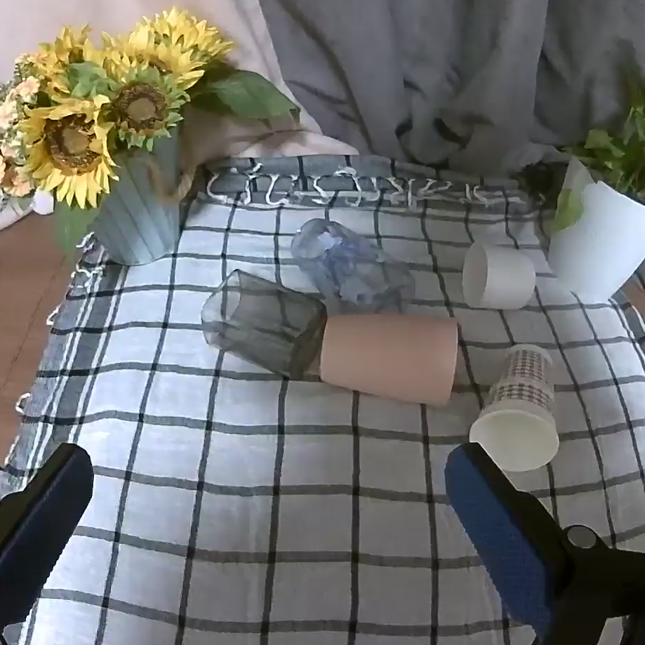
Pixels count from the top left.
- Taking the white pot at 608,240 as the fixed target, in which direction, right or left, must the ribbed blue pot at 140,213 travel within the frame?
= right
- In the picture, is the tan paper cup at 389,356 further left or further right than the plaid paper cup at 519,409?
= left
- is the ribbed blue pot at 140,213 farther from the camera than the plaid paper cup at 519,409 or closer? one word please
= farther
- Compared with the white pot at 608,240, which side is the plaid cloth at 274,549 on in the image, left or right?
= left
- in this photo, which way does the small white cup at 497,274 have to slide to end up at the ribbed blue pot at 140,213: right or left?
= left
- With the gripper fingers opening to 0.03 m, is the tan paper cup at 389,356 narrow enough to fit between them?
= nope
- Relative to the photo, should the plaid cloth at 274,549 be pushed down or up so it arrives at the tan paper cup at 389,356?
= up
- In this photo, would you say the plaid cloth at 274,549 is down or up from the ribbed blue pot at 140,213?
= down
